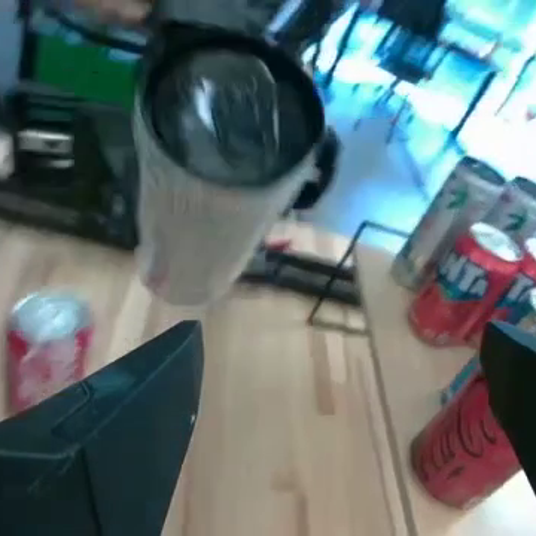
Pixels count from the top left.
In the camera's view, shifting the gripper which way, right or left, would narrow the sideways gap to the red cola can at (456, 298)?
right

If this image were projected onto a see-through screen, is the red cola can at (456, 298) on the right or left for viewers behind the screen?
left

